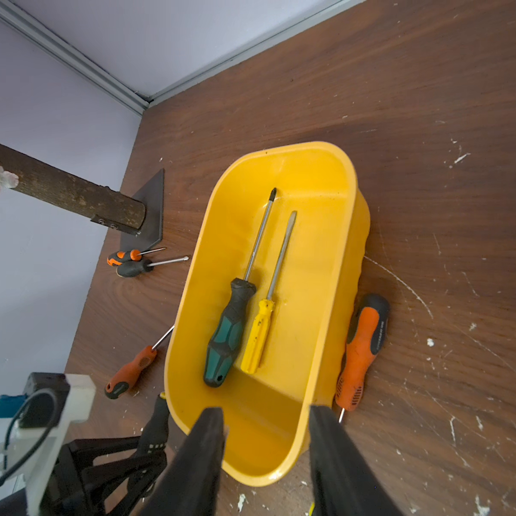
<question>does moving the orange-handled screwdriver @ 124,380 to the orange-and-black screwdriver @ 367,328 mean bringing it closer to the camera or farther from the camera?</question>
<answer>Closer</answer>
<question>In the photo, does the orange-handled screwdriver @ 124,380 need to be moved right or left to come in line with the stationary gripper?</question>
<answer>Right</answer>
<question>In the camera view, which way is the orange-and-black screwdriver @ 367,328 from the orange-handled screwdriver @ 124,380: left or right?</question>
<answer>Right</answer>
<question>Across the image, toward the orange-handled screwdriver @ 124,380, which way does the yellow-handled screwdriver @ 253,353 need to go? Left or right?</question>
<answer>Left</answer>
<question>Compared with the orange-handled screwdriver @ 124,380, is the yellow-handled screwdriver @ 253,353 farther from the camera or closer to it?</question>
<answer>Closer</answer>
